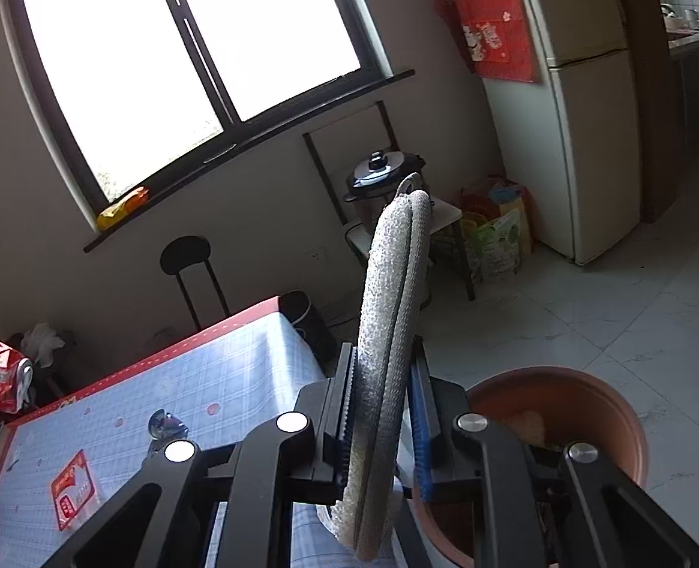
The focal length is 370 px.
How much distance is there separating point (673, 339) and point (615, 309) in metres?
0.28

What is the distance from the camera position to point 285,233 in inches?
61.18

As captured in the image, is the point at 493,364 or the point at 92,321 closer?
the point at 493,364

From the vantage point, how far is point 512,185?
1.53m

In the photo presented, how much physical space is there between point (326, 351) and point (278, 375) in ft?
3.44

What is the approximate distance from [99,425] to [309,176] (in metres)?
1.20

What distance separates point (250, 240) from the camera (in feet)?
4.99

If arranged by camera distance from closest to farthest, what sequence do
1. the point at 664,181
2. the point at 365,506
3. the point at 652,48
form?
the point at 365,506 < the point at 652,48 < the point at 664,181

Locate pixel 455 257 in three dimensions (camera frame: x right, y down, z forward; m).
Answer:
(0.454, -0.111, 1.537)

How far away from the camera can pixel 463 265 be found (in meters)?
1.44

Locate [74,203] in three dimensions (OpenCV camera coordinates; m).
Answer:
(-1.145, -0.303, 1.187)

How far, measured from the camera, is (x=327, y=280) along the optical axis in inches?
67.97

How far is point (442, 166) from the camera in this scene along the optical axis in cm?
161.5

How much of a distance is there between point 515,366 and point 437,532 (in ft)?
3.34

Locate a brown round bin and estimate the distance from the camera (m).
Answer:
(610,399), 0.325 m

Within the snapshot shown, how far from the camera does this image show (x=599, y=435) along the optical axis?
0.35m

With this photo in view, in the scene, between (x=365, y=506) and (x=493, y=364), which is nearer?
(x=365, y=506)

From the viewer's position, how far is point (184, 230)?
4.589 ft
